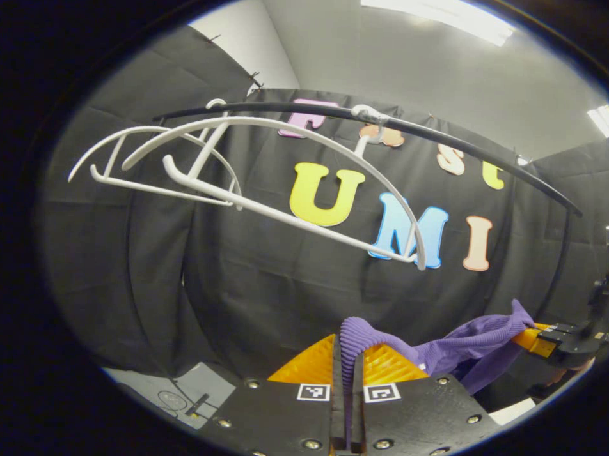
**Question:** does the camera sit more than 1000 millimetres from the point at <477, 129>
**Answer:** Yes.

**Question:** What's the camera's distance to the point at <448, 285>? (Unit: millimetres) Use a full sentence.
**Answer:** The z-distance from the camera to the point at <448, 285> is 657 millimetres.

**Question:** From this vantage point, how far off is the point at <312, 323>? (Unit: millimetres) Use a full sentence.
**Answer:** In camera coordinates, the point at <312, 323> has a depth of 744 millimetres.

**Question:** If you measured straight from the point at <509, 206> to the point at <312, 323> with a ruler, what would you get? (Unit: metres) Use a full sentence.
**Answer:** The distance separating the point at <509, 206> and the point at <312, 323> is roughly 1.089 metres.

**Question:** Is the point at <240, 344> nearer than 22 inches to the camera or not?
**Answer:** No.

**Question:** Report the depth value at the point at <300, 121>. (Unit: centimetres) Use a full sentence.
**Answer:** The z-distance from the camera to the point at <300, 121> is 95.5 centimetres.

